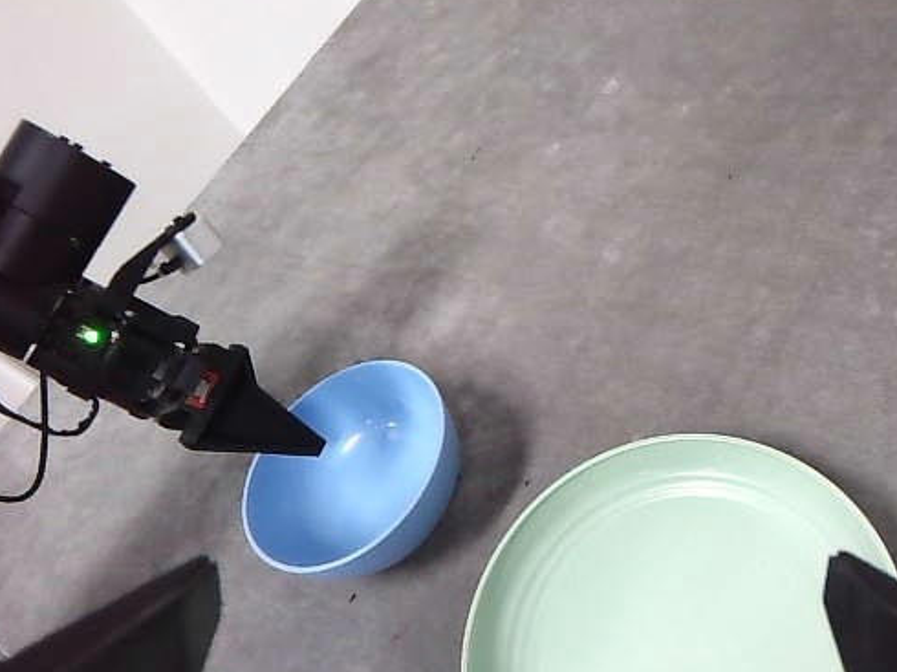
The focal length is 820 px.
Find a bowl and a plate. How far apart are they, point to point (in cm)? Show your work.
Bowl: at (361, 475), depth: about 52.0 cm
Plate: at (674, 643), depth: about 37.9 cm
Gap in the image plane: about 18.2 cm
Depth gap = 52.0 - 37.9 = 14.1 cm
Total distance = sqrt(gap in the image plane^2 + depth gap^2) = sqrt(18.2^2 + 14.1^2) = 23.0 cm
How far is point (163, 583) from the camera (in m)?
0.11
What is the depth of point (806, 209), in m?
0.50
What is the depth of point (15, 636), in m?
0.60
